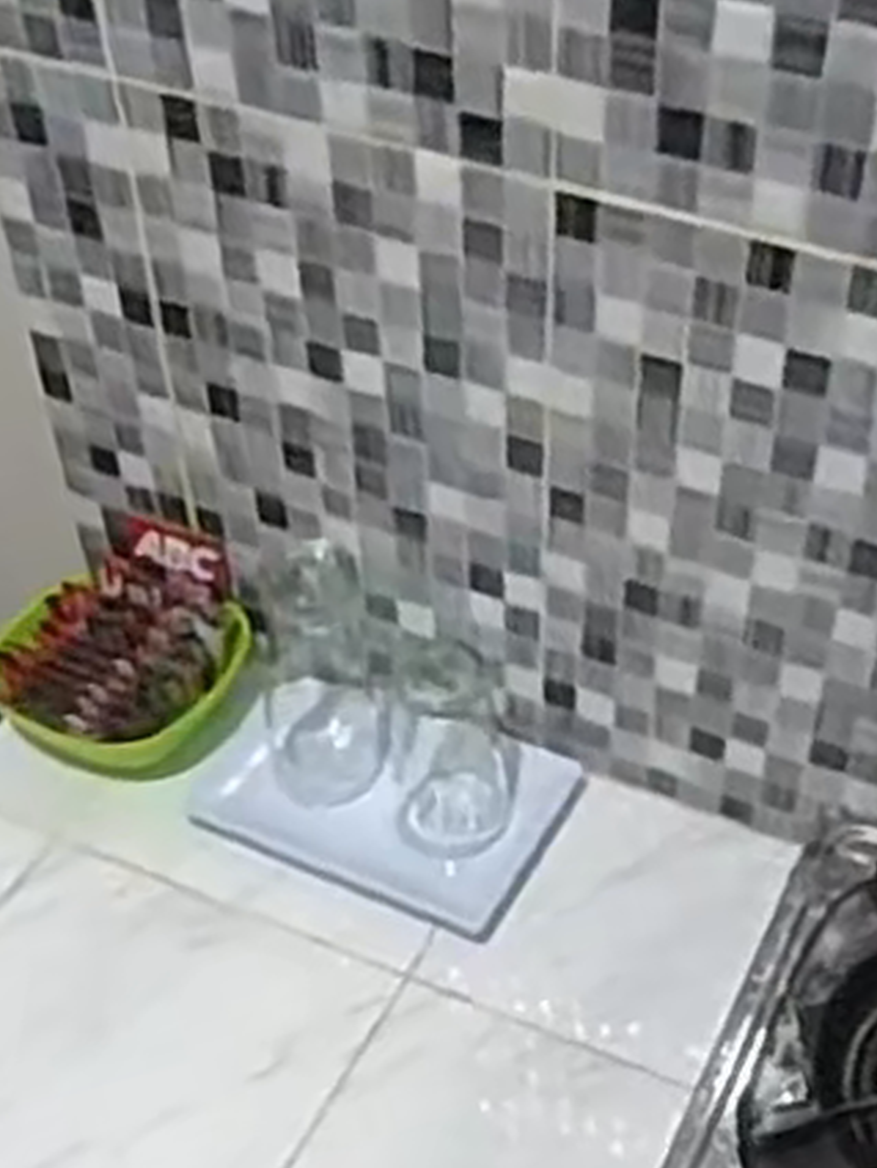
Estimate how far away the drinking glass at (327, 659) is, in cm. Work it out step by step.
Edges: (328, 543), (327, 809)
Actual span ~ 16.2 cm
Span in pixels = sqrt((328 - 327)**2 + (809 - 543)**2) = 266 px
Focal length ~ 1610 px
Depth = focal length * actual span / span in pixels = 1610 * 16.2 / 266 = 98.1 cm
